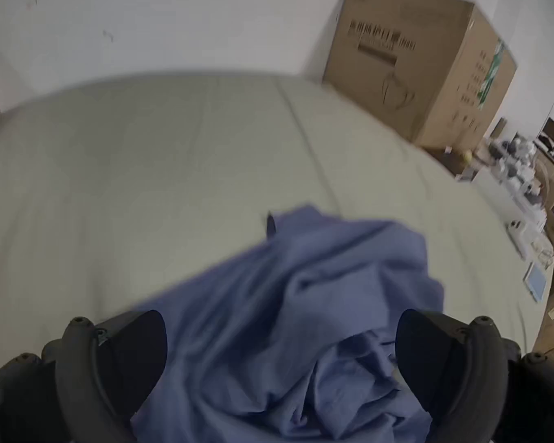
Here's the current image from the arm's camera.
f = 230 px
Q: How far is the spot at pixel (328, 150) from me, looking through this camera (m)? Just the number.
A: 0.451
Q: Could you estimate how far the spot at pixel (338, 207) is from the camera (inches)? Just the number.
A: 13.3
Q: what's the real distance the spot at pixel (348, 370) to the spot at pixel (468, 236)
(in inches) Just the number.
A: 15.3
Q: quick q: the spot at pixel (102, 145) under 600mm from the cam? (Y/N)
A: Y.
